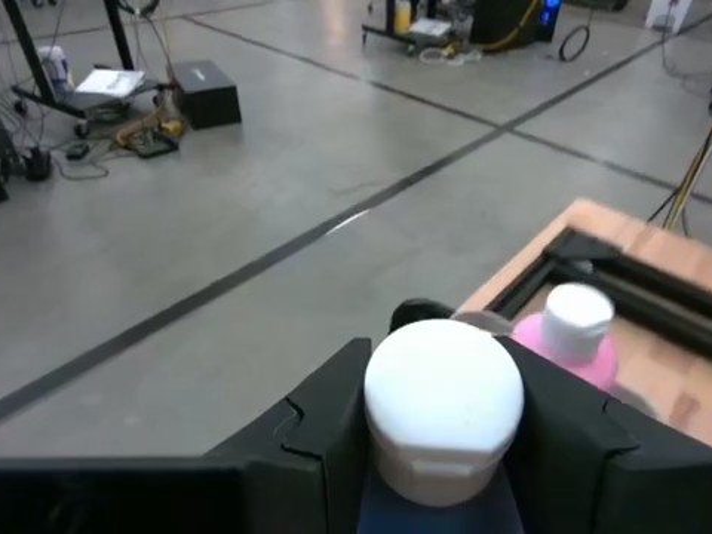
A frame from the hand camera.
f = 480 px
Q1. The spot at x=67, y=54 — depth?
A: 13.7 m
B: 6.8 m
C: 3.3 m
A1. C: 3.3 m

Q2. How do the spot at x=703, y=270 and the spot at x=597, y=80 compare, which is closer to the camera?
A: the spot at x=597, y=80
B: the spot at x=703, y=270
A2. B: the spot at x=703, y=270

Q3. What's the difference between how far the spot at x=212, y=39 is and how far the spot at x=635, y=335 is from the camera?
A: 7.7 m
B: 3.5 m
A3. B: 3.5 m

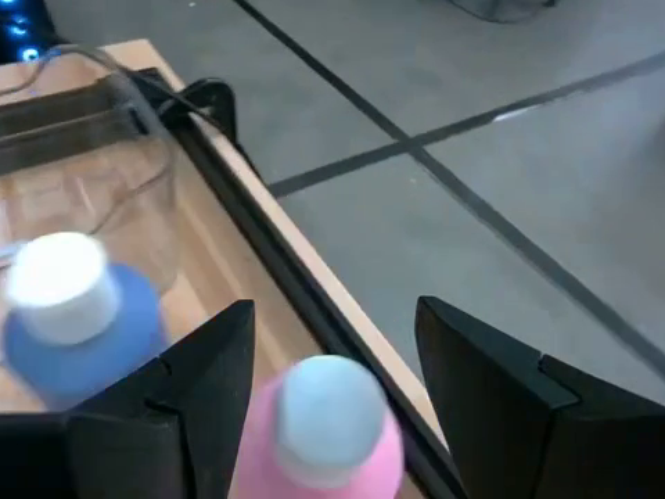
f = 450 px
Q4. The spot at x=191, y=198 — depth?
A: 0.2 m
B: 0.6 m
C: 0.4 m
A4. C: 0.4 m

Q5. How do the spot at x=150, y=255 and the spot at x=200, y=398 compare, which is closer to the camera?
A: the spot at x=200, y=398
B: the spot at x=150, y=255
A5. A: the spot at x=200, y=398

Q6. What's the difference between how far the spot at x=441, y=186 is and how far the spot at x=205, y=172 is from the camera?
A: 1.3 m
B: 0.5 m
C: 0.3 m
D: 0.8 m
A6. A: 1.3 m

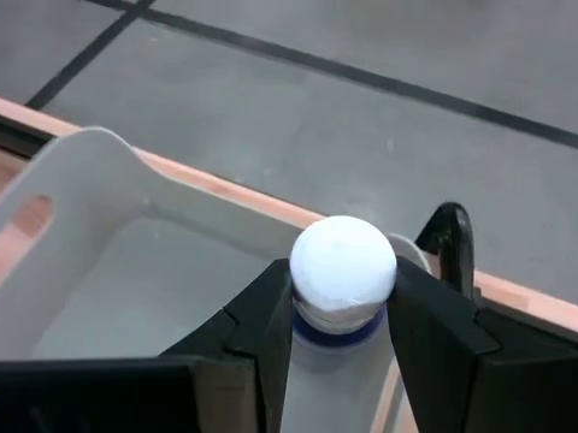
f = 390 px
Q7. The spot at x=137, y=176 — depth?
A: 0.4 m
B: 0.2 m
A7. B: 0.2 m

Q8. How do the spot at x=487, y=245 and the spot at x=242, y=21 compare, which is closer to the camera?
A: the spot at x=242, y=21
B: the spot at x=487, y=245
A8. B: the spot at x=487, y=245

